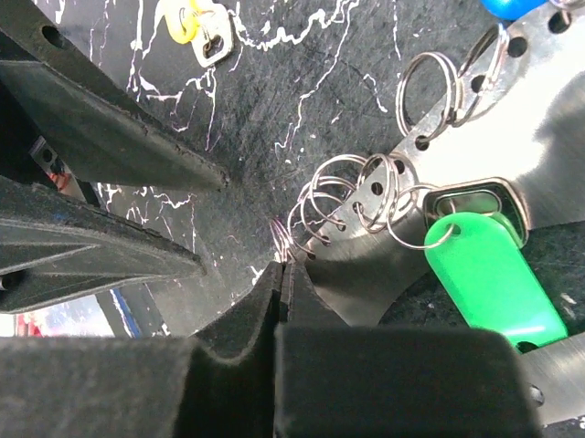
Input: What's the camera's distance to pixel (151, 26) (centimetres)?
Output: 19.7
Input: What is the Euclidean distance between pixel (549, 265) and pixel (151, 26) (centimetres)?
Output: 19.8
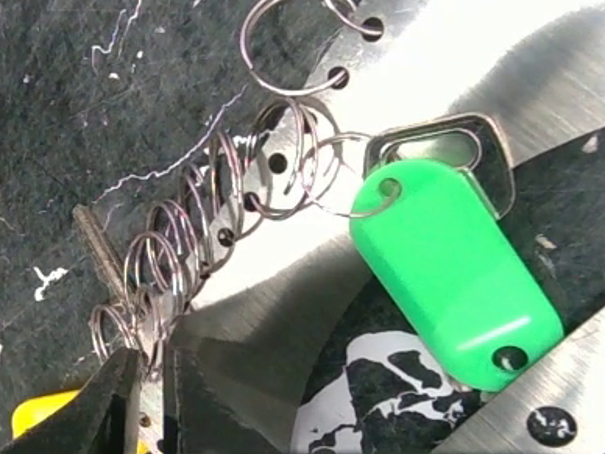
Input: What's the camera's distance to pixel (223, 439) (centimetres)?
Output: 8.9
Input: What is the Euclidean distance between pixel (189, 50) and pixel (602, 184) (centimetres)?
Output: 8.5
